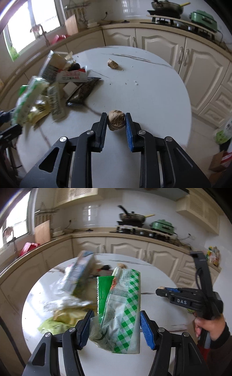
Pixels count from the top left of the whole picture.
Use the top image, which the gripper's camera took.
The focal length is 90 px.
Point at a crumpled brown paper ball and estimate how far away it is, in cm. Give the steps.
Pixel: (116, 120)
Endpoints: (116, 109), (116, 130)
Apparent size = 130 - 109 = 21 px
True size ~ 2.7 cm
Depth = focal length * true size / apparent size = 90 * 2.7 / 21 = 11.6 cm
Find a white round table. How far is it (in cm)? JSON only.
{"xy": [152, 104], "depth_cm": 14.7}
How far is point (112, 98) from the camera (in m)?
0.171
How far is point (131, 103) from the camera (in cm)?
15.6
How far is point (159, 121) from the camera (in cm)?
12.3
